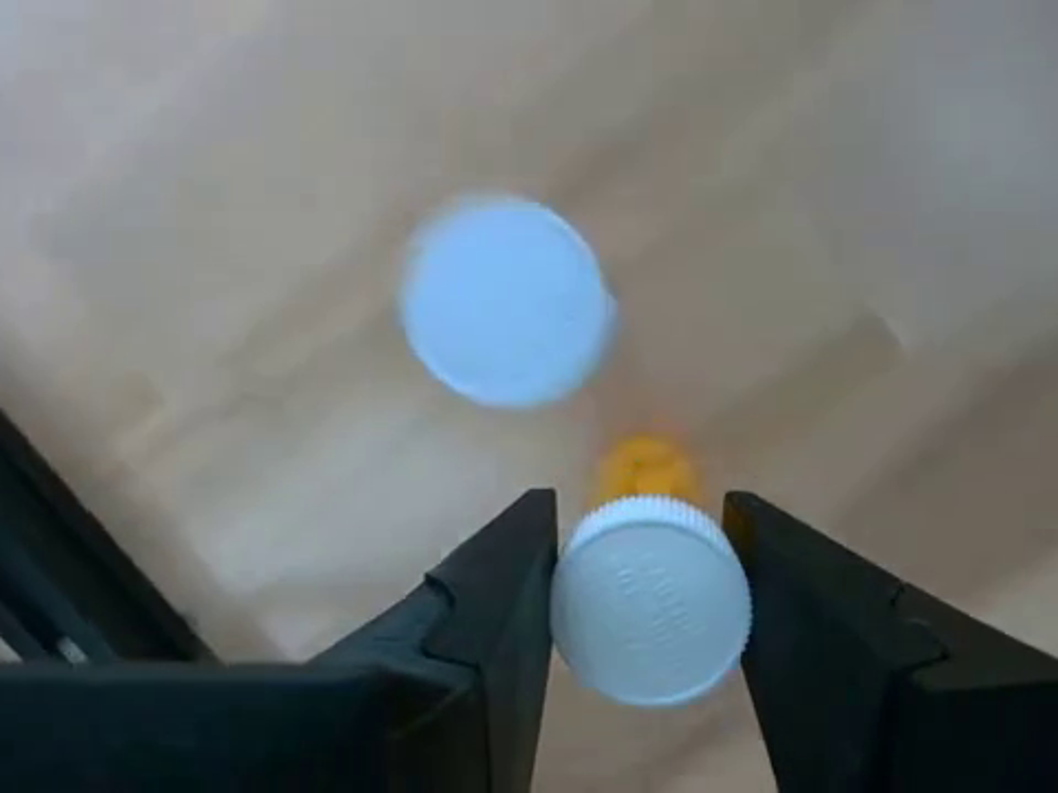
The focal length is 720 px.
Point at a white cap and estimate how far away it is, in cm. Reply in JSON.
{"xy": [653, 615], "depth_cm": 8.4}
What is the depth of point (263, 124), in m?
0.151
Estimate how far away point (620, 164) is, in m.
0.149
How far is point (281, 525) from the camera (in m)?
0.170
